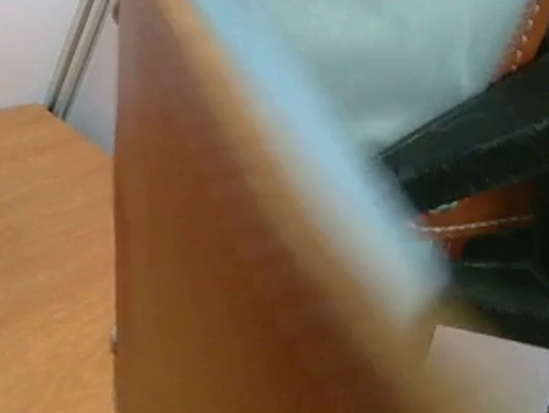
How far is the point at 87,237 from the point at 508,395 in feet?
1.58

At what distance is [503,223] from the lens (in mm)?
150

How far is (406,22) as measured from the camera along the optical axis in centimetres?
11.4

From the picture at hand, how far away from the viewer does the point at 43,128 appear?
871 mm

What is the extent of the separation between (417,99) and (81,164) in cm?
76.3

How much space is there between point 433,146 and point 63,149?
30.83 inches

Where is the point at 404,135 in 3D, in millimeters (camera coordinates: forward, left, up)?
(130, -23, 13)

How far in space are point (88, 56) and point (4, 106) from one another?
13.0 cm

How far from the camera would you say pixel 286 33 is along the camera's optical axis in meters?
0.11

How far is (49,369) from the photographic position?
557 mm

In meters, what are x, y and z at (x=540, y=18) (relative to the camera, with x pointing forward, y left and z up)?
(0.124, -0.046, 0.033)

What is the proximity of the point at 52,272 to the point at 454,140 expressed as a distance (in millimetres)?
588

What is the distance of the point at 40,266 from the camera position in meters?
0.65

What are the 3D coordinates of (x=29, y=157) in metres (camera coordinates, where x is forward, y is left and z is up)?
(0.798, 0.286, 0.058)

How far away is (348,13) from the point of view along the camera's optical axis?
10.8cm

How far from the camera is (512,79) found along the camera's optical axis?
0.418 ft

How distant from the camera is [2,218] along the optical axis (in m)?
0.69

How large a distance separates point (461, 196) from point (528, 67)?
2.7cm
